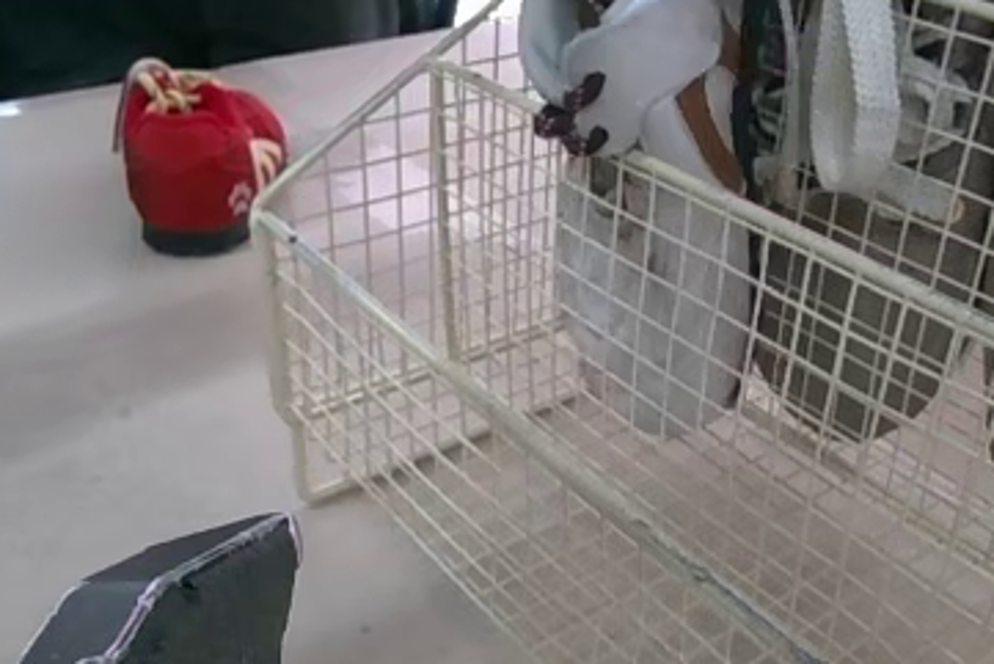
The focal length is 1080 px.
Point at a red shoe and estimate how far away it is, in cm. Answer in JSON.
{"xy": [205, 144], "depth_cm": 49.4}
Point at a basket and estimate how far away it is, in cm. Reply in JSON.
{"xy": [816, 552], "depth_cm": 36.7}
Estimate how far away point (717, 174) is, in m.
0.27
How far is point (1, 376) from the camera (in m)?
0.42
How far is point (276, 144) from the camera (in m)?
0.52
